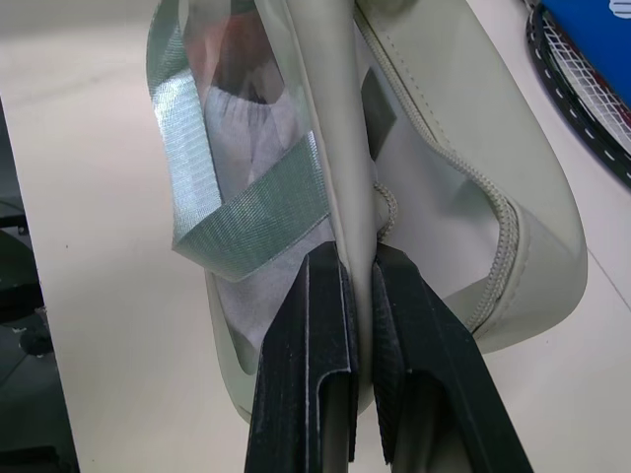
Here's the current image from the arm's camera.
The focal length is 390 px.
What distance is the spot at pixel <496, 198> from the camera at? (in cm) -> That's 8.5 centimeters.
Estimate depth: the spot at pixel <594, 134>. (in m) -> Roughly 0.379 meters.
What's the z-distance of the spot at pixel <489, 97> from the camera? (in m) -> I'd say 0.107 meters.
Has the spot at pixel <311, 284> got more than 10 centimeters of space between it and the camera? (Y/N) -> N
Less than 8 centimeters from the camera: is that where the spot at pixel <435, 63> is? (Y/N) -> N
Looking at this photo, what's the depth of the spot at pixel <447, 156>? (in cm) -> 9.3 centimeters.
